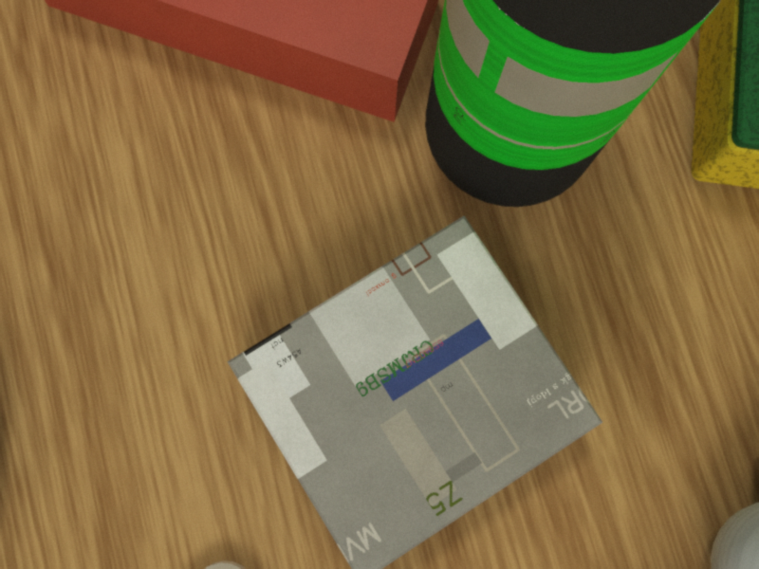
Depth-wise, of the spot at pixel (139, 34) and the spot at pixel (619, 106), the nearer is the spot at pixel (619, 106).
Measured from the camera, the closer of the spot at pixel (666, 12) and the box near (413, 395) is the spot at pixel (666, 12).
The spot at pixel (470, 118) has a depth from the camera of two hundred thirty-four millimetres.
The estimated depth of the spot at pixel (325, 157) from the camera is two hundred ninety-one millimetres.
